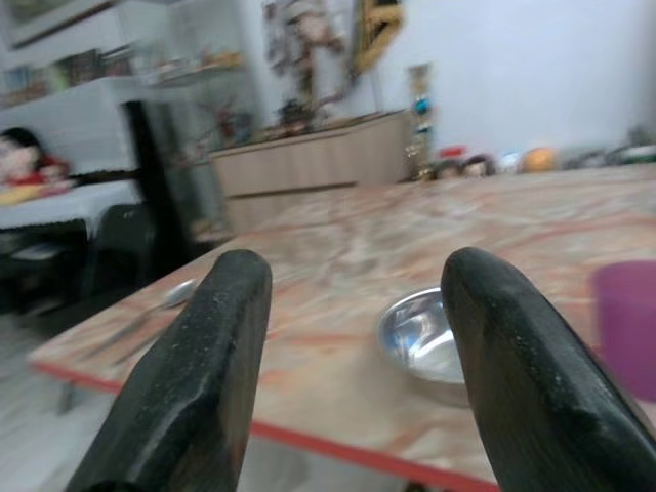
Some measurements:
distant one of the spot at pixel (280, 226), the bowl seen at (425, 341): spot at pixel (280, 226)
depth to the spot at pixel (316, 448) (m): 0.31
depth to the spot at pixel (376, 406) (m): 0.33
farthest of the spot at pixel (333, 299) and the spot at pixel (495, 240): spot at pixel (495, 240)
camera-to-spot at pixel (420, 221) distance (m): 0.77
